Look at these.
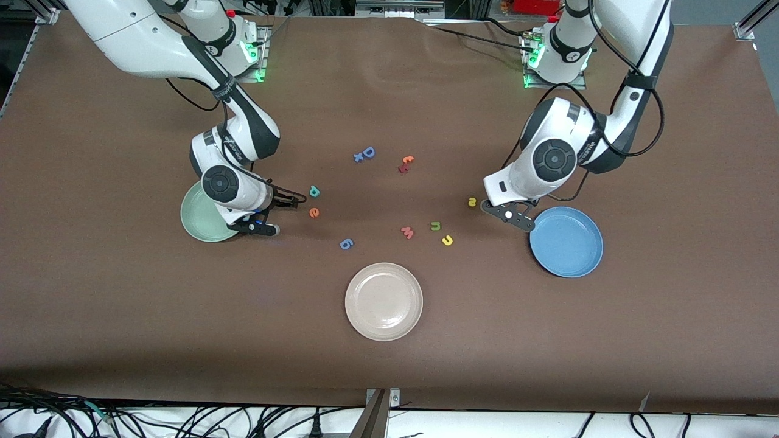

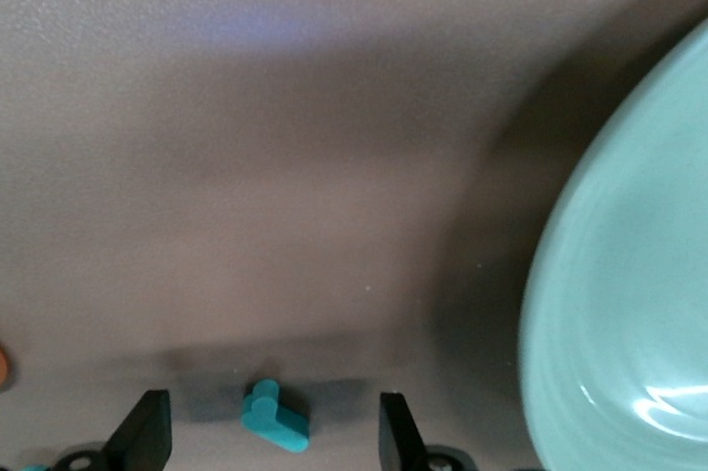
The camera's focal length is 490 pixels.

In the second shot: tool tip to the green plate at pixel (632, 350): 115mm.
